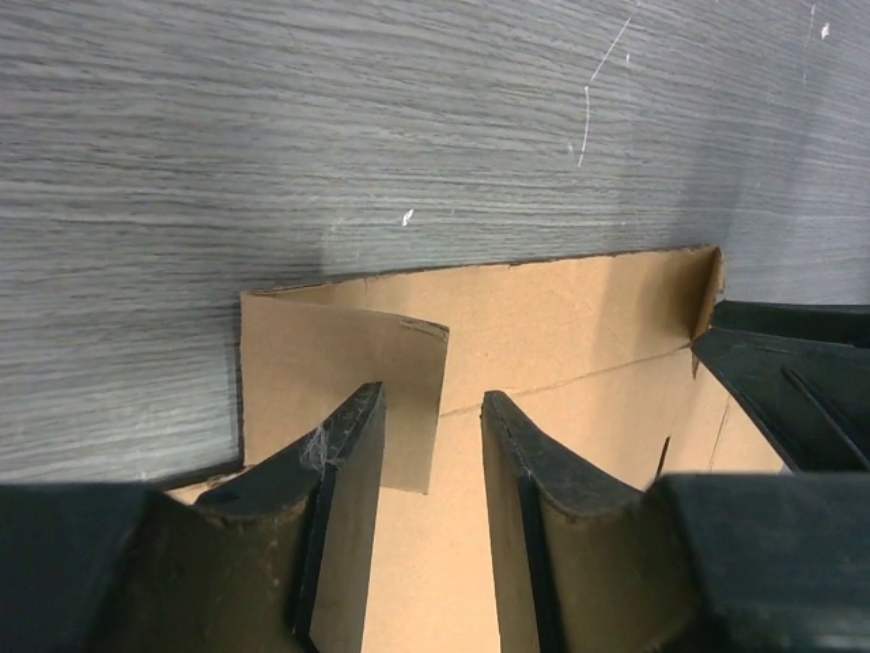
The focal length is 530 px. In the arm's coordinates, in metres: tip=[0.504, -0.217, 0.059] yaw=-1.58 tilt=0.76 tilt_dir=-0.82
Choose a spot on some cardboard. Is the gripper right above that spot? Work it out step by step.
Cardboard: pixel (585, 339)
Spot straight below the gripper: (427, 389)
Error right in the picture ≈ 0.115 m
Error up in the picture ≈ -0.025 m, after correcting for the viewing angle (in raw pixels, the point is above the landing spot)
Picture right, in the arm's axes = (cos(yaw), sin(yaw)) = (cos(-1.58), sin(-1.58)) = (-0.009, -1.000)
Picture up, in the arm's axes = (-sin(yaw), cos(yaw)) = (1.000, -0.009)
Move = error right × picture right + error up × picture up = 0.115 × (-0.009, -1.000) + (-0.025) × (1.000, -0.009) = (-0.026, -0.115) m
New position = tip + move = (0.504, -0.217) + (-0.026, -0.115) = (0.478, -0.332) m
Length of the move = √((-0.026)² + (-0.115)²) = 0.118 m
Lined up (within 0.02 m)? 0.118 ≥ 0.02, so no
